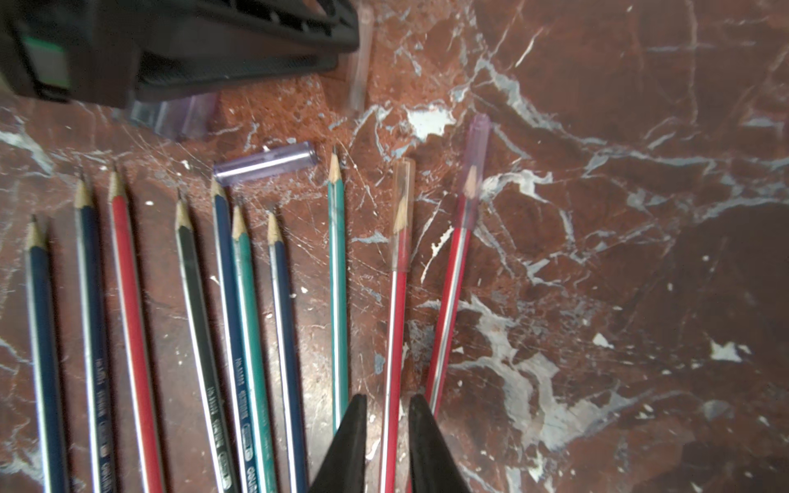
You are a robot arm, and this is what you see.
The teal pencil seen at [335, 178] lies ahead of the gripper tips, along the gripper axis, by 6 centimetres.
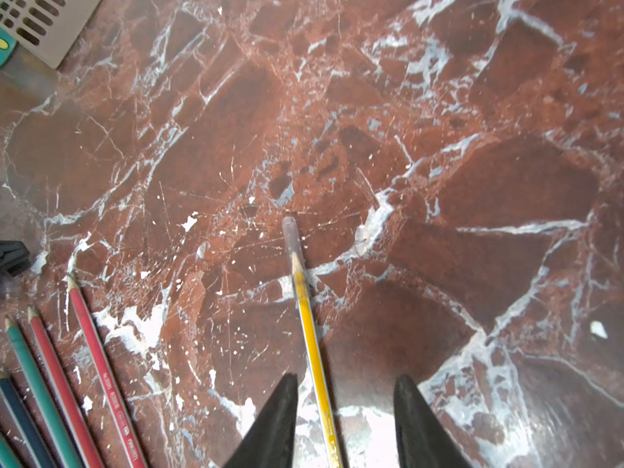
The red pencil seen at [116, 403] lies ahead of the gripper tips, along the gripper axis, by 5 centimetres.
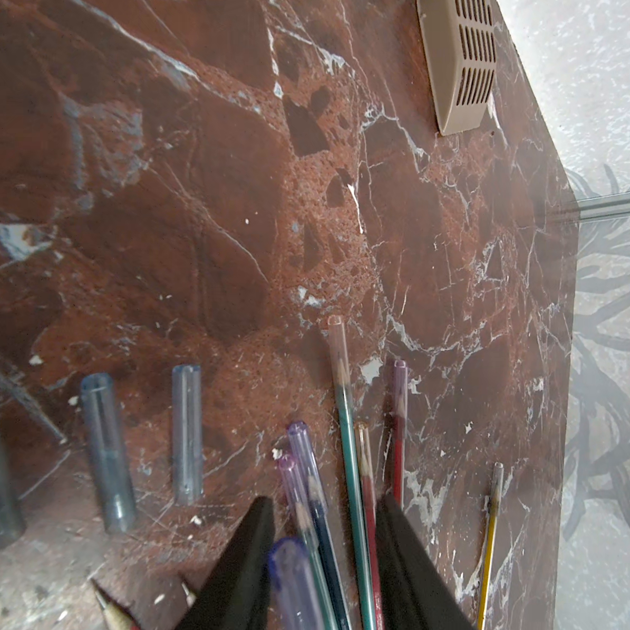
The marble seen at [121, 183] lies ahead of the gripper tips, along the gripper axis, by 6 centimetres.
